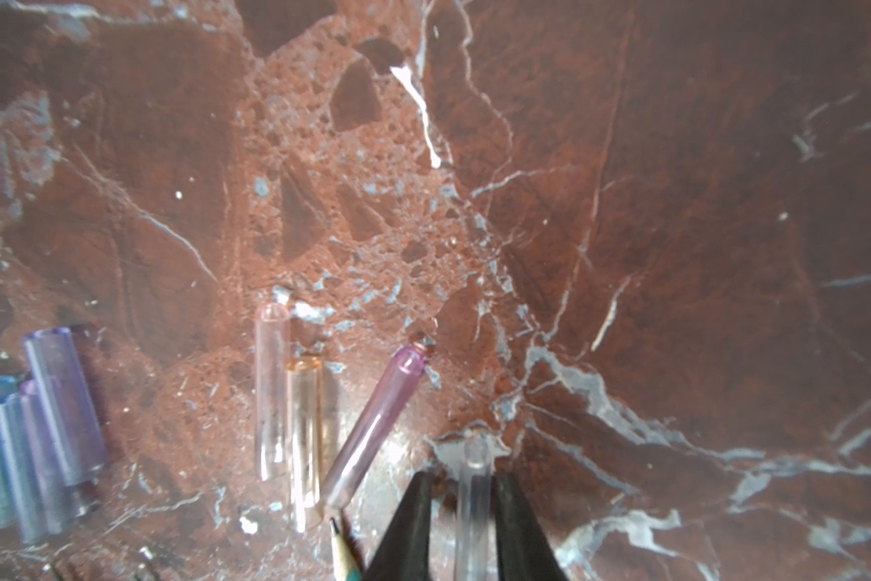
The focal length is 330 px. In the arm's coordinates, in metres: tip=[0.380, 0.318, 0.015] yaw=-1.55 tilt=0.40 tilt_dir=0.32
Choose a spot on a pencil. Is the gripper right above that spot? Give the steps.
Pencil: pixel (345, 566)
Where the gripper would land: (465, 479)
Offset right in the image ~ -0.037 m
Offset up in the image ~ -0.027 m
Image right, in the arm's axes = (cos(yaw), sin(yaw)) = (cos(-1.55), sin(-1.55)) = (0.021, -1.000)
Image up, in the arm's axes = (-sin(yaw), cos(yaw)) = (1.000, 0.021)
Move = offset right * image right + offset up * image up = -0.037 * (0.021, -1.000) + (-0.027) * (1.000, 0.021) = (-0.028, 0.036) m
Target = tip + move = (0.380, 0.318) + (-0.028, 0.036) = (0.352, 0.354) m
Length of the move = sqrt((-0.028)**2 + 0.036**2) = 0.046 m
Lined up (within 0.02 m)? 0.046 >= 0.02, so no
